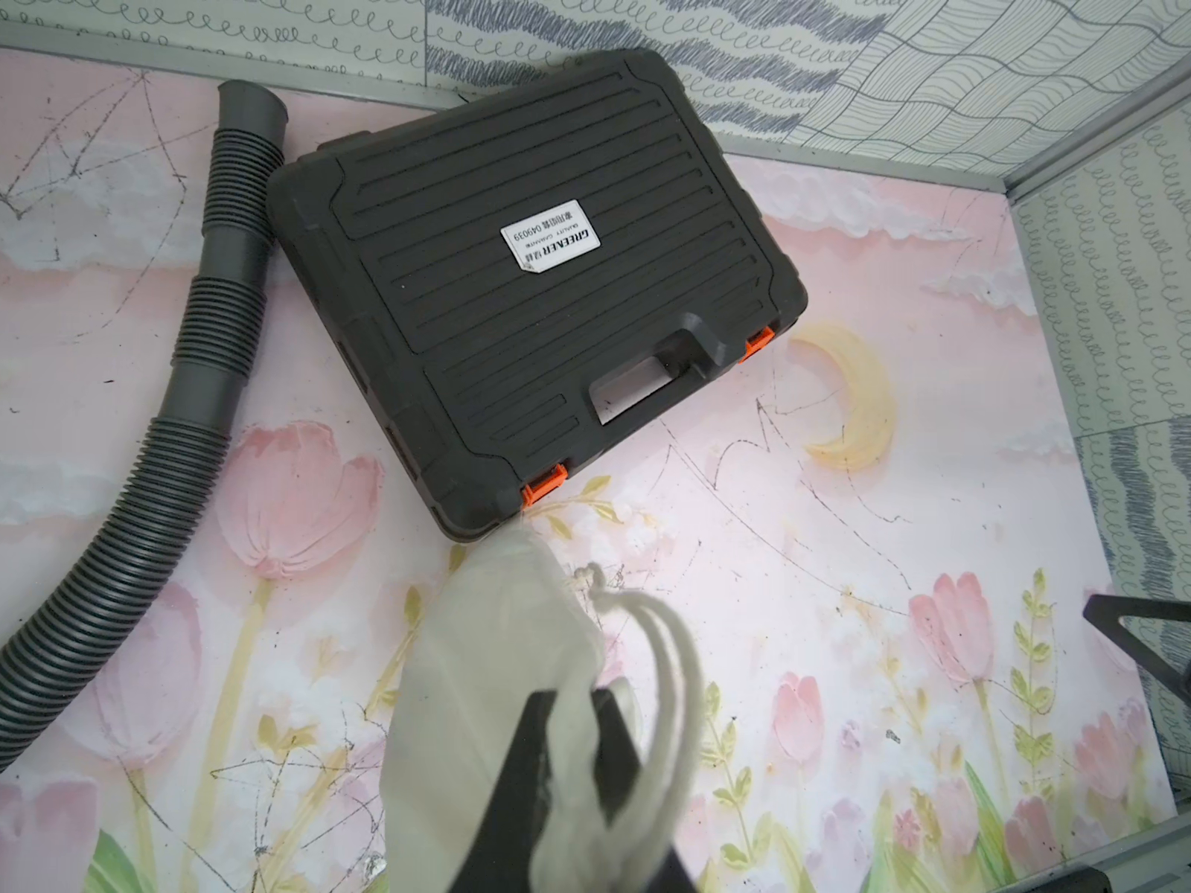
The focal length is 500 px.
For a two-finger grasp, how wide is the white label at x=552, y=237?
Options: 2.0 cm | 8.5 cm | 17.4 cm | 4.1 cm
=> 4.1 cm
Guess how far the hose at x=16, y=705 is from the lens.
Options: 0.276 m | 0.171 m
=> 0.276 m
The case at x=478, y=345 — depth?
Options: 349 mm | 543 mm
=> 349 mm
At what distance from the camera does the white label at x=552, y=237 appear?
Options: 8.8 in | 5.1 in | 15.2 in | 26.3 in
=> 15.2 in
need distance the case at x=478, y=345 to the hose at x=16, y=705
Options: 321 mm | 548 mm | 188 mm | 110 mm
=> 321 mm
